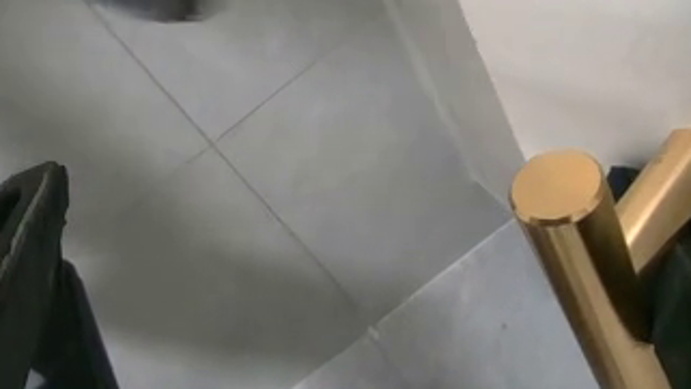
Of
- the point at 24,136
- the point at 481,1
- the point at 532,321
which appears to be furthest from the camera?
the point at 532,321

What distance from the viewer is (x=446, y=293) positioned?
892 millimetres

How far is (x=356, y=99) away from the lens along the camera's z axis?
0.649 meters

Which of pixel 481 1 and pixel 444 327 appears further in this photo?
pixel 444 327

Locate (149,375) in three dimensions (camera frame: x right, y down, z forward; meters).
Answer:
(-0.231, 0.213, 0.810)

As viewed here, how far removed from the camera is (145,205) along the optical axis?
655mm

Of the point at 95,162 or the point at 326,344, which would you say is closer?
the point at 95,162

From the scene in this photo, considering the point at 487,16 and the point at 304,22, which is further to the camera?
the point at 304,22

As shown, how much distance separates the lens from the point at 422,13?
0.531 metres

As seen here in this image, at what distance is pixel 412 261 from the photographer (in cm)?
83.4

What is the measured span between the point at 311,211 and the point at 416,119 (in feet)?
0.480

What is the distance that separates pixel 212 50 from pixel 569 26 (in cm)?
32.1

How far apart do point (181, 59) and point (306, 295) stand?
34.7cm

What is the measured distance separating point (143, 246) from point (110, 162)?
0.358 ft

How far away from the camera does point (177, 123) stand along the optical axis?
1.999ft

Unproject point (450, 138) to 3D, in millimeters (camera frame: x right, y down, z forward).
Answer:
(104, -56, 717)

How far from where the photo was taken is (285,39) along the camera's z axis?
0.583 meters

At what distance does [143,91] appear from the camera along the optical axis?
577 mm

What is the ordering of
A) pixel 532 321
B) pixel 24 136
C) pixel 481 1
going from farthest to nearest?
pixel 532 321 > pixel 24 136 > pixel 481 1

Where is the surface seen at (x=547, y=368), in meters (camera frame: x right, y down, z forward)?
(0.218, 0.190, 0.782)

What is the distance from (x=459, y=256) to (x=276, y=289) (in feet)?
0.729

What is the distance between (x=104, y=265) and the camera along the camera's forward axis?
0.680 meters

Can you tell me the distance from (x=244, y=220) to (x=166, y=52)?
0.209m
